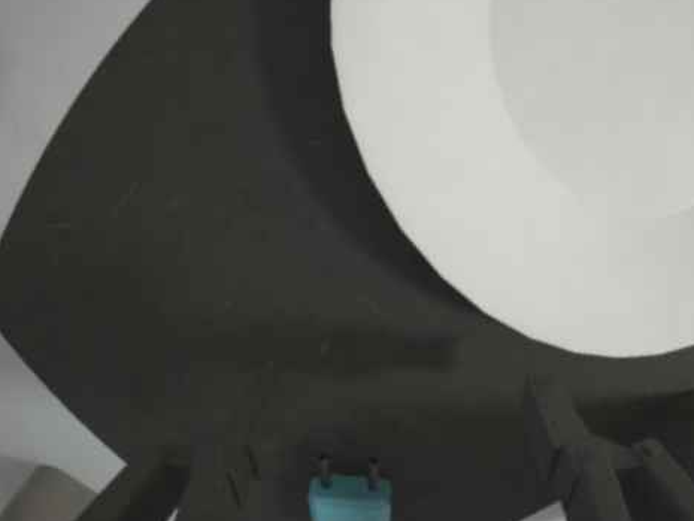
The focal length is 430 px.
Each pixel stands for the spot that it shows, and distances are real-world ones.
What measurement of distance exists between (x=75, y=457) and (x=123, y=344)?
0.354ft

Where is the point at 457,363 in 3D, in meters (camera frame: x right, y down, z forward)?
(0.038, 0.036, 0.142)

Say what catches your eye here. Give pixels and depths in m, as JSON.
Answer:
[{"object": "plate", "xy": [603, 148], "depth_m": 0.107}, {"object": "plug", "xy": [349, 499], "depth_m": 0.152}]

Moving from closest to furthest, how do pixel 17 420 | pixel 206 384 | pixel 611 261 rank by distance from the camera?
pixel 611 261
pixel 206 384
pixel 17 420

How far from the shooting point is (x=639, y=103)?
0.329ft

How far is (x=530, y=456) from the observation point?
155mm

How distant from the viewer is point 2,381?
183 mm

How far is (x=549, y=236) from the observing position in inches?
4.42

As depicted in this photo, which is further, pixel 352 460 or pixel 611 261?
pixel 352 460

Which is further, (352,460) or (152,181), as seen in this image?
(352,460)

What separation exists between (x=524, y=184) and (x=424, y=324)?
0.182 ft

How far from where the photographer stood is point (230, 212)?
0.132 meters

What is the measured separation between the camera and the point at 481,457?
15.7 cm

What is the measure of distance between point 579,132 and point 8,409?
309 mm

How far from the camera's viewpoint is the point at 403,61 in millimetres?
97

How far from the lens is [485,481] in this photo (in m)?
0.162

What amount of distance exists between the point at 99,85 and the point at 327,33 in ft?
0.261

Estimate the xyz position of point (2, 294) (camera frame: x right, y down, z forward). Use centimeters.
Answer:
(-16.5, 1.6, 15.9)
